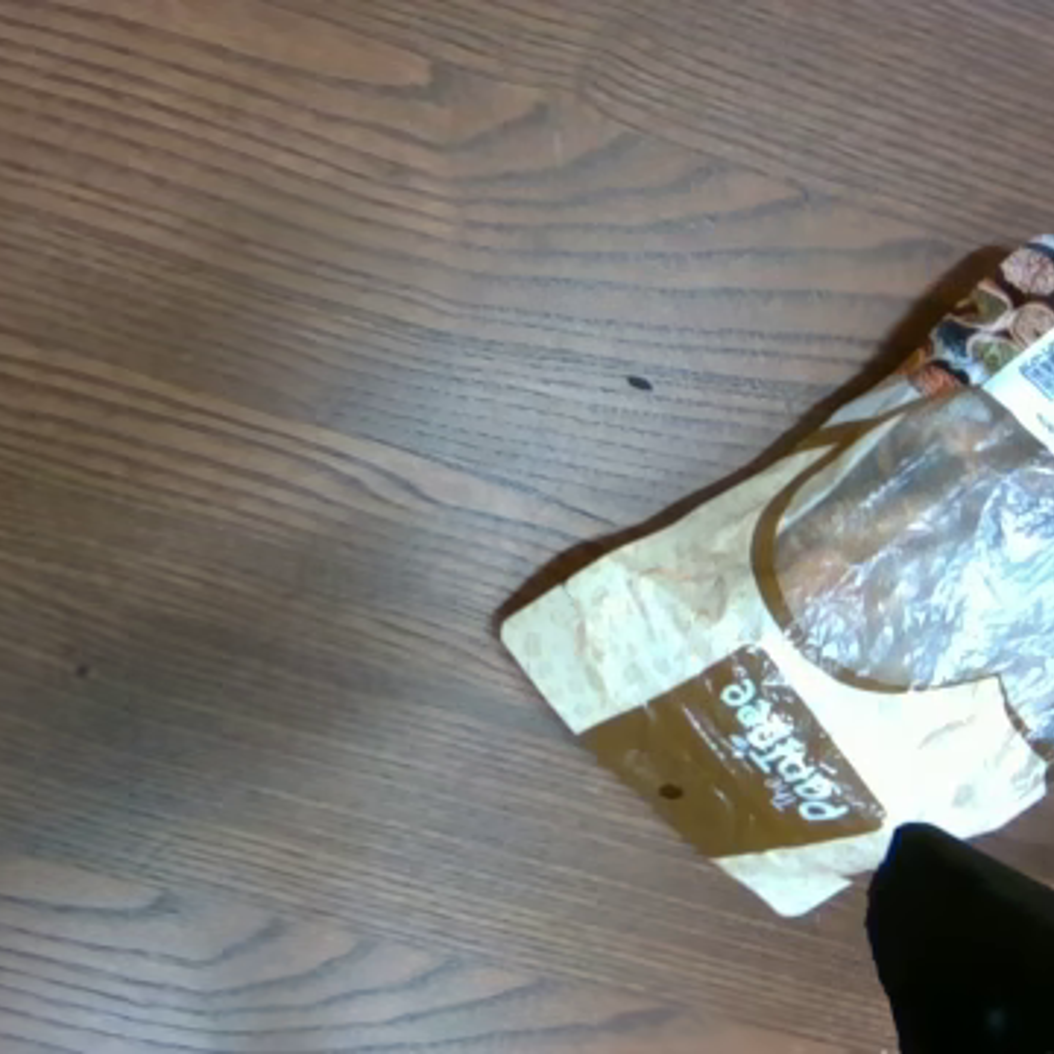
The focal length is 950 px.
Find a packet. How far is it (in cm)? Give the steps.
Position in the image: (841, 660)
Edges: (800, 447), (1041, 793)
Size in the image = √((1041 - 800)² + (793 - 447)²) = 422 px
Physical size ≈ 12.4 cm
Distance from the camera = focal length · physical size / size in the image = 950 · 12.4 / 422 = 27.9 cm
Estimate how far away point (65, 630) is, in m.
0.305
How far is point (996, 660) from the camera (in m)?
0.280
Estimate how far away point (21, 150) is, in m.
0.293
